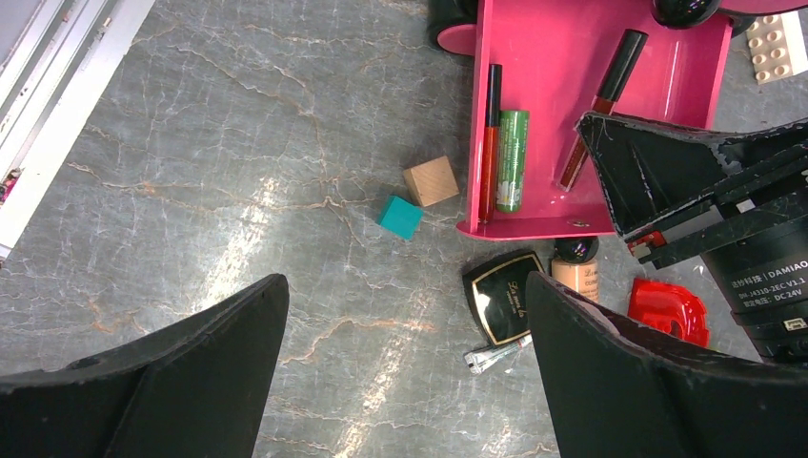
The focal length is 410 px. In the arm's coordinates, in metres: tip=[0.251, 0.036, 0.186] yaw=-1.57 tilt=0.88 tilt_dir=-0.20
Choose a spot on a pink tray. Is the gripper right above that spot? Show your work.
Pink tray: pixel (551, 40)
Where the gripper would land: (356, 248)
Offset right in the image ≈ 0.122 m
Offset up in the image ≈ 0.140 m
Image right, in the arm's axes = (cos(yaw), sin(yaw)) = (cos(-1.57), sin(-1.57)) = (0.001, -1.000)
Image up, in the arm's axes = (-sin(yaw), cos(yaw)) = (1.000, 0.001)
Move = offset right * image right + offset up * image up = 0.122 * (0.001, -1.000) + 0.140 * (1.000, 0.001) = (0.140, -0.122) m
New position = tip + move = (0.251, 0.036) + (0.140, -0.122) = (0.391, -0.086) m
Length of the move = sqrt(0.140^2 + (-0.122)^2) = 0.186 m
Lined up (within 0.02 m)? 0.186 >= 0.02, so no
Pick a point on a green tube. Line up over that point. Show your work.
Green tube: pixel (515, 119)
Where the gripper would land: (356, 248)
Offset right in the image ≈ 0.096 m
Offset up in the image ≈ 0.086 m
Image right, in the arm's axes = (cos(yaw), sin(yaw)) = (cos(-1.57), sin(-1.57)) = (0.001, -1.000)
Image up, in the arm's axes = (-sin(yaw), cos(yaw)) = (1.000, 0.001)
Move = offset right * image right + offset up * image up = 0.096 * (0.001, -1.000) + 0.086 * (1.000, 0.001) = (0.086, -0.096) m
New position = tip + move = (0.251, 0.036) + (0.086, -0.096) = (0.337, -0.060) m
Length of the move = sqrt(0.086^2 + (-0.096)^2) = 0.129 m
Lined up to begin with (within 0.02 m)? 0.129 >= 0.02, so no
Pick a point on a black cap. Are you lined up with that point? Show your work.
Black cap: pixel (494, 69)
Where the gripper would land: (356, 248)
Offset right in the image ≈ 0.081 m
Offset up in the image ≈ 0.117 m
Image right, in the arm's axes = (cos(yaw), sin(yaw)) = (cos(-1.57), sin(-1.57)) = (0.001, -1.000)
Image up, in the arm's axes = (-sin(yaw), cos(yaw)) = (1.000, 0.001)
Move = offset right * image right + offset up * image up = 0.081 * (0.001, -1.000) + 0.117 * (1.000, 0.001) = (0.117, -0.081) m
New position = tip + move = (0.251, 0.036) + (0.117, -0.081) = (0.368, -0.045) m
Length of the move = sqrt(0.117^2 + (-0.081)^2) = 0.142 m
Lined up (within 0.02 m)? 0.142 >= 0.02, so no
